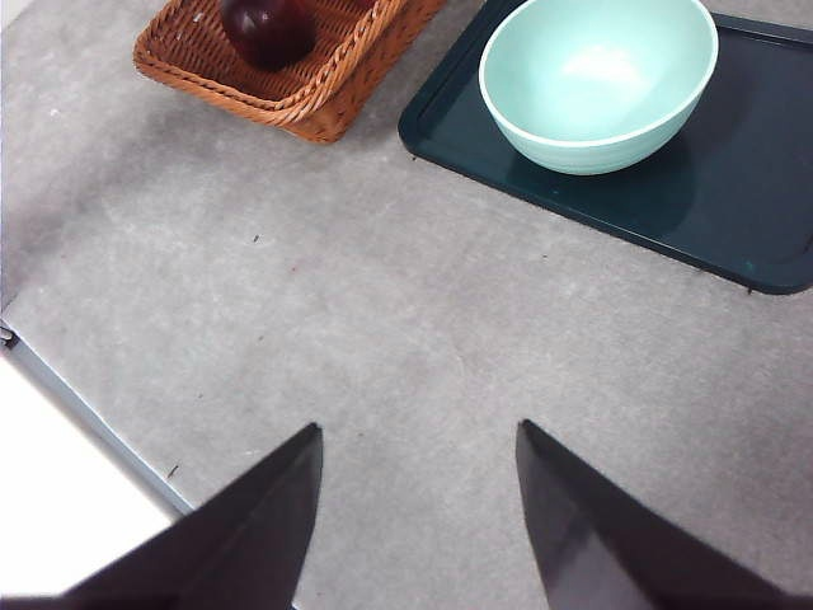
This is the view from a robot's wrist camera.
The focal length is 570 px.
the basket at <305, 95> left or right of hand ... left
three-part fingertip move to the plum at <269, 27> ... 0.106 m left / 0.107 m up / 0.354 m forward
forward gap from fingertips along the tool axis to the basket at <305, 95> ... 0.266 m
